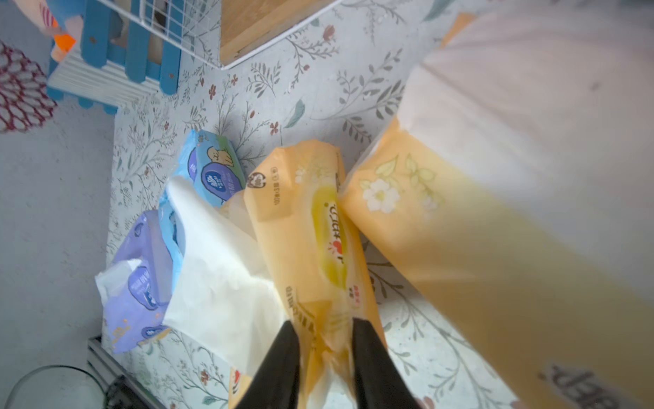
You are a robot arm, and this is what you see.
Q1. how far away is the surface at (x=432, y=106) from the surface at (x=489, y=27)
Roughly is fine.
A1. 3 cm

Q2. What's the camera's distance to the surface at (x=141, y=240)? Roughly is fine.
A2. 24 cm

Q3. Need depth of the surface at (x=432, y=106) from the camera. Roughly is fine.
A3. 8 cm

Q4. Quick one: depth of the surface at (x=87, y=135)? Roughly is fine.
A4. 55 cm

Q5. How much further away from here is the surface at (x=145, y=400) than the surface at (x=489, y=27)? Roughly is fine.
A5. 27 cm

